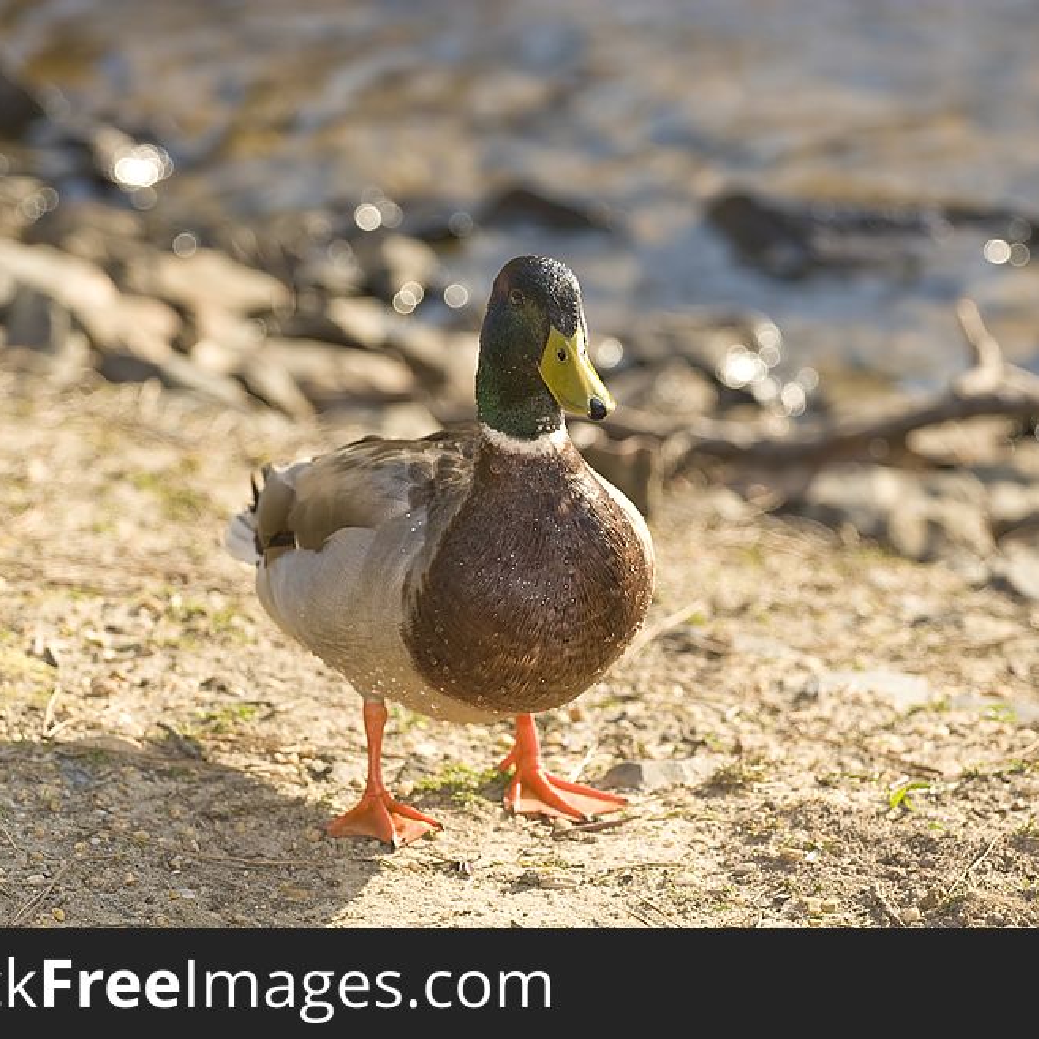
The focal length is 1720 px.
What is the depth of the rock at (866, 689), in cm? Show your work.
Endpoints: (807, 681), (932, 698)
Actual size: about 34.5 cm
Apparent size = sqrt((932 - 807)^2 + (698 - 681)^2) = 126 px
Distance = focal length * actual size / apparent size = 1720 * 34.5 / 126 = 471.0 cm
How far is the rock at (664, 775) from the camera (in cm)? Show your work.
Endpoints: (598, 781), (713, 773)
Actual size: about 28.0 cm
Apparent size = sqrt((713 - 598)^2 + (781 - 773)^2) = 115 px
Distance = focal length * actual size / apparent size = 1720 * 28.0 / 115 = 418.8 cm
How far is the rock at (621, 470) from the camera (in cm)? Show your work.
Endpoints: (575, 430), (657, 510)
Actual size: about 40.1 cm
Apparent size = sqrt((657 - 575)^2 + (510 - 430)^2) = 115 px
Distance = focal length * actual size / apparent size = 1720 * 40.1 / 115 = 599.8 cm
